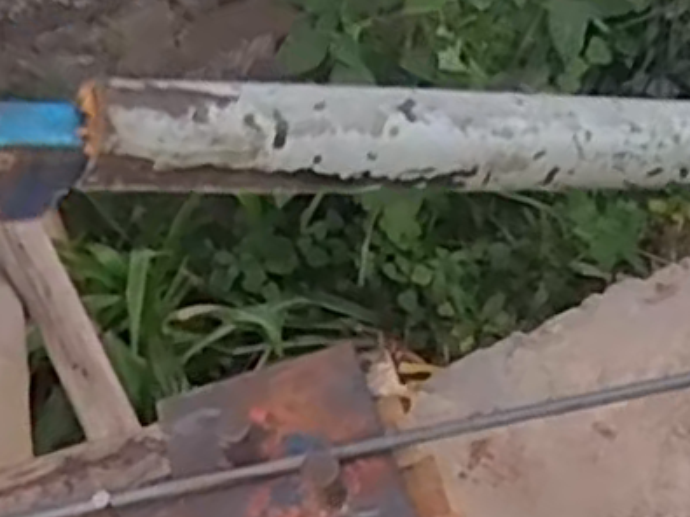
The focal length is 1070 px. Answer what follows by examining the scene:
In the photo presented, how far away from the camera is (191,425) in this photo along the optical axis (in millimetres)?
470

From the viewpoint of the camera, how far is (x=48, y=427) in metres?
1.224

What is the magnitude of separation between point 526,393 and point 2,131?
4.484ft

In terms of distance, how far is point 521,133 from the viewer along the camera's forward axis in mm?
315

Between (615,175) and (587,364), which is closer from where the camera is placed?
(615,175)

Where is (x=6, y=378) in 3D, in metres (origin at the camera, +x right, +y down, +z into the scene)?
(-0.306, 0.108, 1.007)

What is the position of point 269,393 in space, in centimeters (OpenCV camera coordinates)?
(-3.3, 5.9, 47.4)

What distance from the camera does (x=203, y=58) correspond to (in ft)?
5.811

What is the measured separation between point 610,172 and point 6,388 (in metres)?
0.791

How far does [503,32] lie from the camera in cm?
179.4

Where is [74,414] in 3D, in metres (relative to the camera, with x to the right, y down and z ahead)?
(-0.296, 0.172, 1.212)

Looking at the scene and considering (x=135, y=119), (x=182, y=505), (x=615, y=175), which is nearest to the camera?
(x=135, y=119)

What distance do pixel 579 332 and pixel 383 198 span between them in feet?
1.714

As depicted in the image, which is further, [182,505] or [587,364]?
[587,364]

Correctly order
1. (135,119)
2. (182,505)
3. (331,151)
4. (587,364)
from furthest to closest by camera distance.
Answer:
1. (587,364)
2. (182,505)
3. (331,151)
4. (135,119)

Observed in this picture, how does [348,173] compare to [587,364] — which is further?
[587,364]

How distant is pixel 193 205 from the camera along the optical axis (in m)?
1.956

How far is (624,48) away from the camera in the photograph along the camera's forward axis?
1990mm

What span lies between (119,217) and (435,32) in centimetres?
71.5

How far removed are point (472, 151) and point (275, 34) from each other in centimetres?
151.7

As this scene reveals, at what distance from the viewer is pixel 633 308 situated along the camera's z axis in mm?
1606

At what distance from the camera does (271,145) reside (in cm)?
27.9

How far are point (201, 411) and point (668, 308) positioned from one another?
125.2 centimetres
